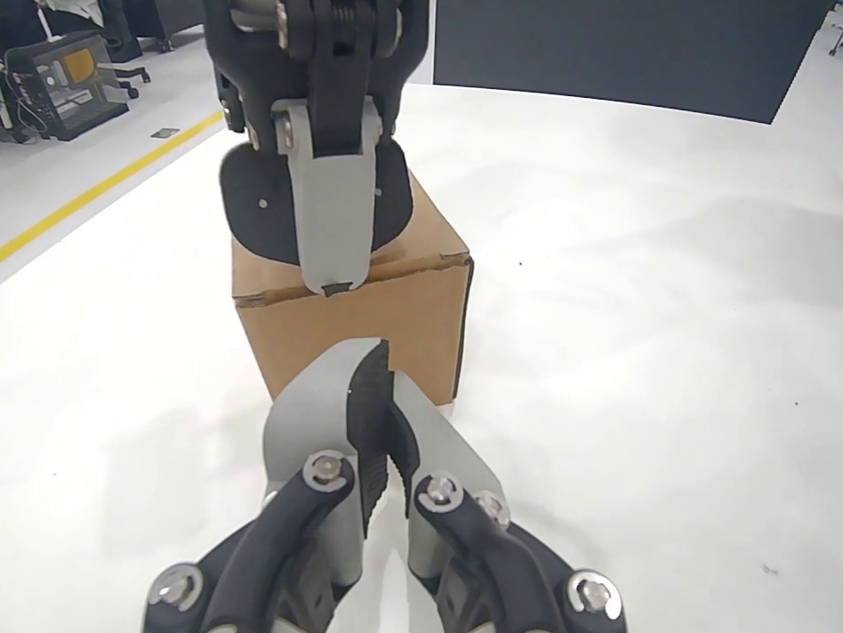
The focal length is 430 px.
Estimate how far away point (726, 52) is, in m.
0.754
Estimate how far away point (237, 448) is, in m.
0.201
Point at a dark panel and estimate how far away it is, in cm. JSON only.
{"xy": [627, 4], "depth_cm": 76.0}
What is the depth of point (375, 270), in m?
0.151
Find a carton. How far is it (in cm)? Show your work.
Location: (419, 331)
Edges: (253, 353), (470, 278)
Apparent span = √((470 − 253)² + (353 − 278)²) = 230 px
True span ≈ 8.7 cm
Distance = focal length × true span ÷ apparent span = 430 × 8.7 ÷ 230 = 16.3 cm
